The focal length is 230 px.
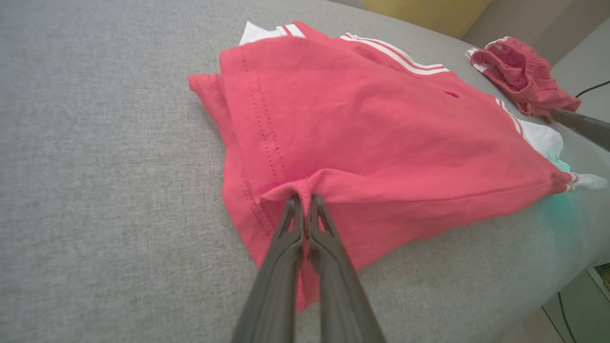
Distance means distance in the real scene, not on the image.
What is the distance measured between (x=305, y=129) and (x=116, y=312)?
0.380 feet

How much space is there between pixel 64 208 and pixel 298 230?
0.362 ft

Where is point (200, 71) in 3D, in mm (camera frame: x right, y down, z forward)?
(-76, -81, 168)

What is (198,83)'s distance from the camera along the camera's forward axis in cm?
13.3

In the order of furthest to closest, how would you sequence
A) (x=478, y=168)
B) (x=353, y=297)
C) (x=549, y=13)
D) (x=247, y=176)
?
1. (x=549, y=13)
2. (x=478, y=168)
3. (x=247, y=176)
4. (x=353, y=297)

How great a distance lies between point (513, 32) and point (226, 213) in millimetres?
903

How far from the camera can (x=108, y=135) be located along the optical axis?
0.123 meters

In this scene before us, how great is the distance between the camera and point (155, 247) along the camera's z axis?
4.24 inches

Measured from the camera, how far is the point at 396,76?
0.471 feet

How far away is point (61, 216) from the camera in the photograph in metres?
0.100

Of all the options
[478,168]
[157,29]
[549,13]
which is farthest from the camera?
[549,13]

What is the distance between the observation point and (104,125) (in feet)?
0.411

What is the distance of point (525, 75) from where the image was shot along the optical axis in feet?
1.045

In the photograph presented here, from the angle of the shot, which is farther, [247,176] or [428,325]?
[428,325]

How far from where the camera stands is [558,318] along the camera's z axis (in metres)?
0.548

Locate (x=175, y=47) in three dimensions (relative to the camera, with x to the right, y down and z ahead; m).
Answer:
(-0.099, -0.102, 0.173)

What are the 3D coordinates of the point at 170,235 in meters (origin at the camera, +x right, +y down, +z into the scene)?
(-0.066, 0.026, 0.112)

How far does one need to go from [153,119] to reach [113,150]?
0.028 meters

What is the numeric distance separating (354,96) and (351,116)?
11 mm

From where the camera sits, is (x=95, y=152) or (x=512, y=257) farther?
(x=512, y=257)

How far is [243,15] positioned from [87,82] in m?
0.160

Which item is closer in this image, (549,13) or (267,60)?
(267,60)

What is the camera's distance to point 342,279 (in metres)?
0.065
